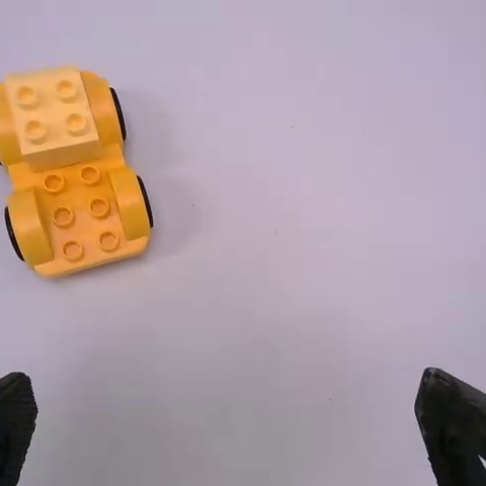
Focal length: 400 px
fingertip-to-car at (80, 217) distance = 0.114 meters
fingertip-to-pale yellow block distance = 0.136 meters
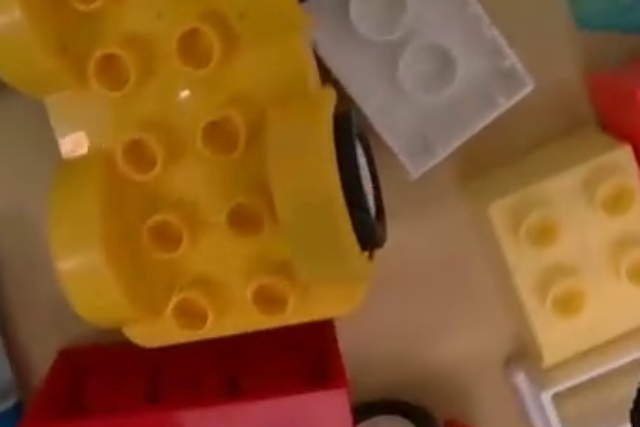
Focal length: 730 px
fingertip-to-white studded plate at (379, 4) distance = 0.084 meters
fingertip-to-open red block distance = 0.057 meters
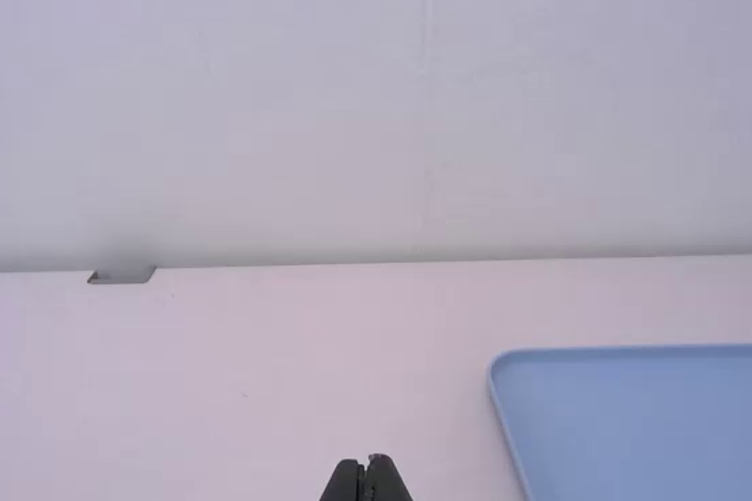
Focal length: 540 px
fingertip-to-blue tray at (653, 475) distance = 0.311 meters
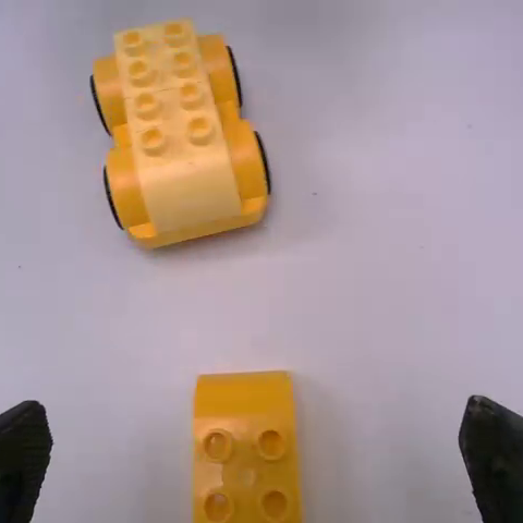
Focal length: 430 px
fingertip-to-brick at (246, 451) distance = 0.032 meters
